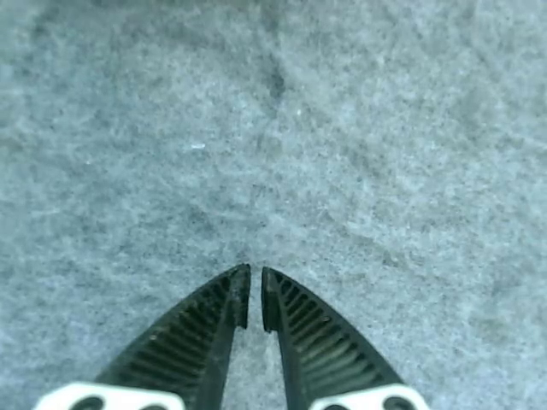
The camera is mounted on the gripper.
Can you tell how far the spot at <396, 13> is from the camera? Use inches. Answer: 5.8 inches
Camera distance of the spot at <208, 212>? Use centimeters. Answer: 13.3 centimeters
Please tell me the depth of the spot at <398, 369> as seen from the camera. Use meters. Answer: 0.134 meters
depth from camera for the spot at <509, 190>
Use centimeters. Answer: 14.4 centimeters
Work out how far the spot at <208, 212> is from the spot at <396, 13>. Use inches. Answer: 4.1 inches
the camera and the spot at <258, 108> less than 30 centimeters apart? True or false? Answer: True
